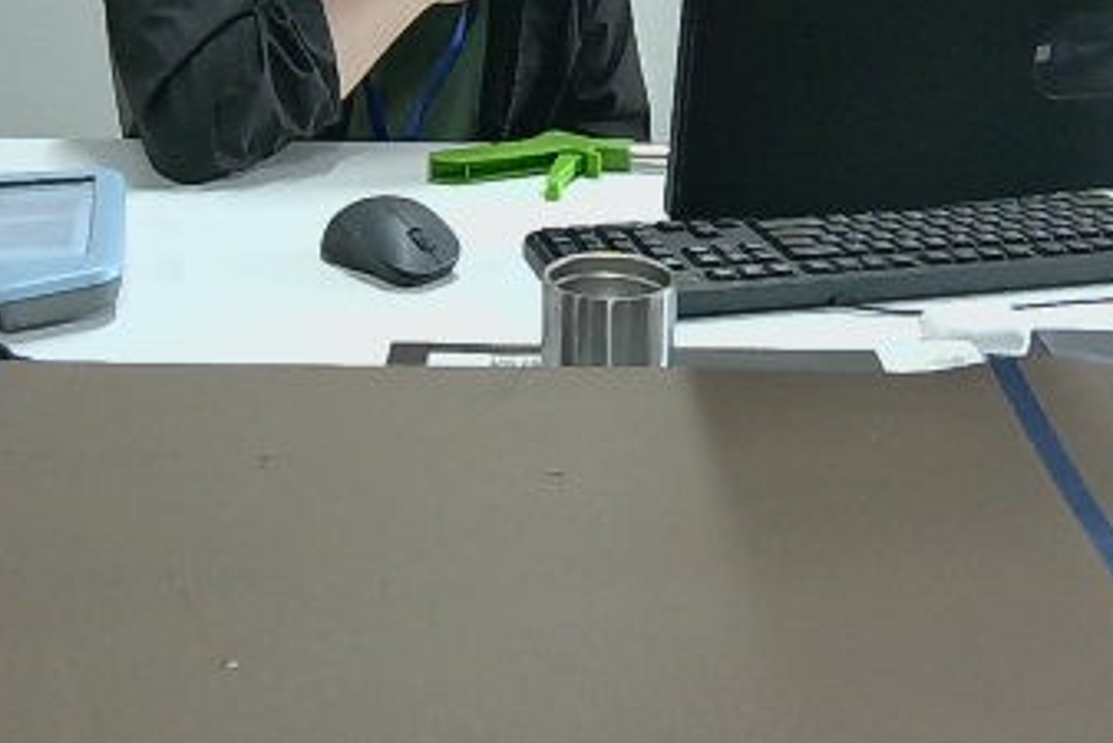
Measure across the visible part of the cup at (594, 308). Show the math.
Physical size ~ 5.4 cm
Edges: (543, 308), (672, 308)
Apparent size = 672 - 543 = 129 px
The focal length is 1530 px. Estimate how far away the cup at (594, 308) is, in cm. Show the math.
Depth = focal length * physical size / apparent size = 1530 * 5.4 / 129 = 64.0 cm
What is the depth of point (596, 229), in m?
1.021
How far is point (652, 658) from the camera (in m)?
0.422
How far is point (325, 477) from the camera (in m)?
0.516
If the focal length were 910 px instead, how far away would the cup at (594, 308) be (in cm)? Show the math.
Depth = focal length * physical size / apparent size = 910 * 5.4 / 129 = 38.1 cm
